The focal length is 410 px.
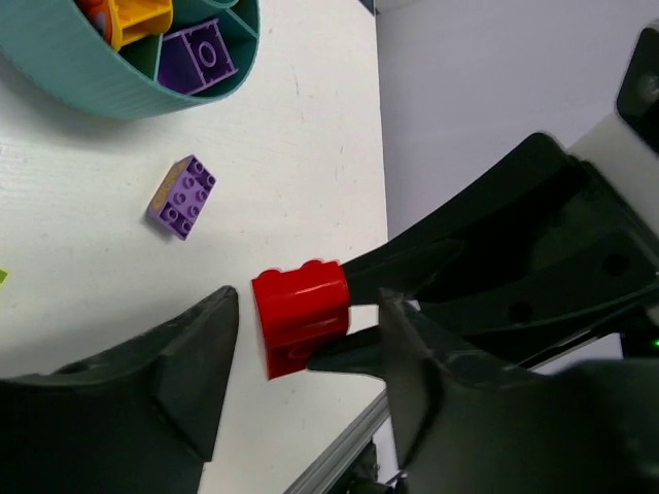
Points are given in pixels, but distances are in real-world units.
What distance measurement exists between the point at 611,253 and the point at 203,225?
0.302 m

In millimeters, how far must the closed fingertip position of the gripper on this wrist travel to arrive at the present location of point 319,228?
385

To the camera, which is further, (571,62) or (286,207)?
(571,62)

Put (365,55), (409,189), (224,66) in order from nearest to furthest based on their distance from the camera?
(224,66)
(365,55)
(409,189)

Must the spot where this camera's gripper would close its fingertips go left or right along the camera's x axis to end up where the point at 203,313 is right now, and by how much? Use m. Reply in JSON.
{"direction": "left", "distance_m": 0.027}

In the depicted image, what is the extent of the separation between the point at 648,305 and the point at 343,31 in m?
0.587

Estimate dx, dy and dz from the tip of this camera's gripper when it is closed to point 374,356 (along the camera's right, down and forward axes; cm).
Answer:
(2.5, 2.3, 0.3)

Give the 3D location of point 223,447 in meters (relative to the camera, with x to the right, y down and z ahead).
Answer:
(-0.091, 0.183, 0.375)

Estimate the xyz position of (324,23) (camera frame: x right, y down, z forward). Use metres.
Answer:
(0.004, -0.314, 0.553)

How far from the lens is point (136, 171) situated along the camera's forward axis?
0.300m

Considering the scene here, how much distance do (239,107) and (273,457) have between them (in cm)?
37.1

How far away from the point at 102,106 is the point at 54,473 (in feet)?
0.753

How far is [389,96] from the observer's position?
0.773 meters

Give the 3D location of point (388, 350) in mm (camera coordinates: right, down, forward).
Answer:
(20, 30, 122)

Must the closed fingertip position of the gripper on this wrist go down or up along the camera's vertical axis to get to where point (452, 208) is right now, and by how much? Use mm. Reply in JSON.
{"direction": "up", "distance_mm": 34}

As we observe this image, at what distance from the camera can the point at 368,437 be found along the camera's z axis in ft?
2.082

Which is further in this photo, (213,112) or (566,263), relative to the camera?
(213,112)

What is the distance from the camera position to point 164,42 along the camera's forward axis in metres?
0.222

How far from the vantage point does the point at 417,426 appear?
86mm

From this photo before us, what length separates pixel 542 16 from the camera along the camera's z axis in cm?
64.3

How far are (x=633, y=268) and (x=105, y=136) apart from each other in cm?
30.5

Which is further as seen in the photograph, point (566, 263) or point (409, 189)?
point (409, 189)

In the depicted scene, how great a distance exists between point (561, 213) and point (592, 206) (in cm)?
1.1

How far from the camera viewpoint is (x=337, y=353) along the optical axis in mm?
149

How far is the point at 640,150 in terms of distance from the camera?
142mm

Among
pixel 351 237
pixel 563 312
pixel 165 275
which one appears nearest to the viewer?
pixel 563 312

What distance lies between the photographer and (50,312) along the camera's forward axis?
248 millimetres
